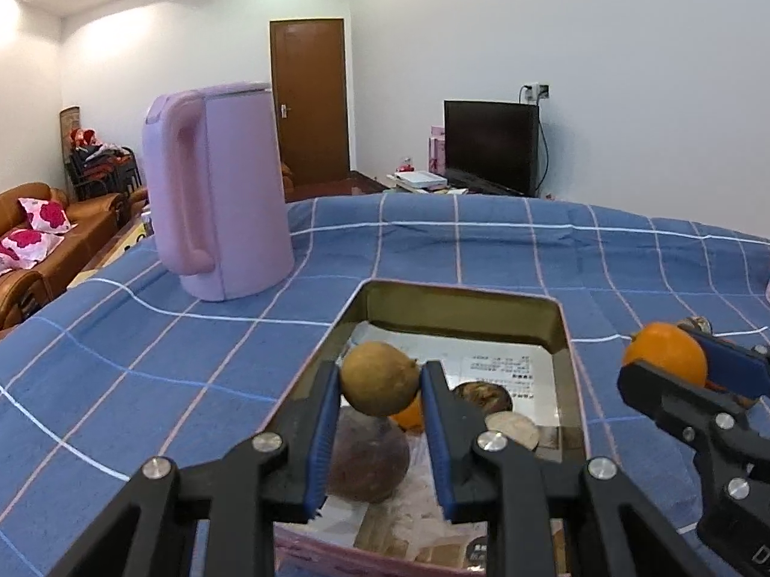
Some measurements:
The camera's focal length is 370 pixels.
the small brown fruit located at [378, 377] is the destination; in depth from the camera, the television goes closer
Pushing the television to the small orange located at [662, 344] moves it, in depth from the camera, closer
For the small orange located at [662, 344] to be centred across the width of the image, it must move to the left.
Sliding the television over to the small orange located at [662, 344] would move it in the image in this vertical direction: down.
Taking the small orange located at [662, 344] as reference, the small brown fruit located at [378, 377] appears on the left side in the photo.
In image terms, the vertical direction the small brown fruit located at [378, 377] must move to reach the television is up.
